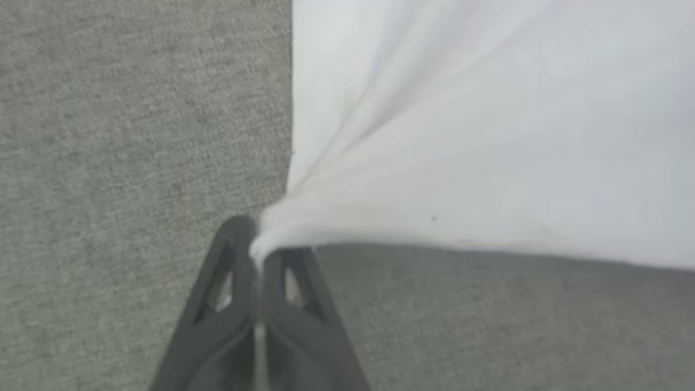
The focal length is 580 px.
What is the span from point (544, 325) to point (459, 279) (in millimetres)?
21

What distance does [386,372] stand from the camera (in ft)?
0.417

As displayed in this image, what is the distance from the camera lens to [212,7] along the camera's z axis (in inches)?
5.72

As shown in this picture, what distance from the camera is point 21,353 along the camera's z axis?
12.1cm

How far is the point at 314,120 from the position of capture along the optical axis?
0.135m

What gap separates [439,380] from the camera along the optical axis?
0.127m

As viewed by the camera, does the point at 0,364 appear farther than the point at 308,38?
No

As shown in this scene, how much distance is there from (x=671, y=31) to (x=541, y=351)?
0.265 feet

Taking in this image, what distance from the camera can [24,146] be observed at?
0.133m

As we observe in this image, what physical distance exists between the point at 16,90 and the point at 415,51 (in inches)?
3.89

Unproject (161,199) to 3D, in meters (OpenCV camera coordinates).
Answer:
(-0.043, 0.001, 0.131)

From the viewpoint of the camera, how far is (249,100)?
139 millimetres

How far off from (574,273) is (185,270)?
86 millimetres

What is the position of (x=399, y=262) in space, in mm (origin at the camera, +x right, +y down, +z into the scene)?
(11, 15, 132)

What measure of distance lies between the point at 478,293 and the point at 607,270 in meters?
0.028

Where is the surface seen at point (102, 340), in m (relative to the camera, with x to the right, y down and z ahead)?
(-0.053, 0.032, 0.123)

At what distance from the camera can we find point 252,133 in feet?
0.447

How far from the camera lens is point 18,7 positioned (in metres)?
0.144

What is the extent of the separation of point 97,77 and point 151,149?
0.024m
